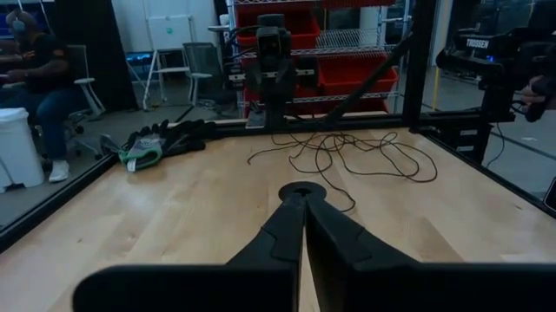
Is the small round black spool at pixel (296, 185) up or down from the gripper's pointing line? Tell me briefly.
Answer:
It's down.
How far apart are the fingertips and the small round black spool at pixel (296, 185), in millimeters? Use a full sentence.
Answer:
The gap from the gripper tips to the small round black spool at pixel (296, 185) is around 323 millimeters.
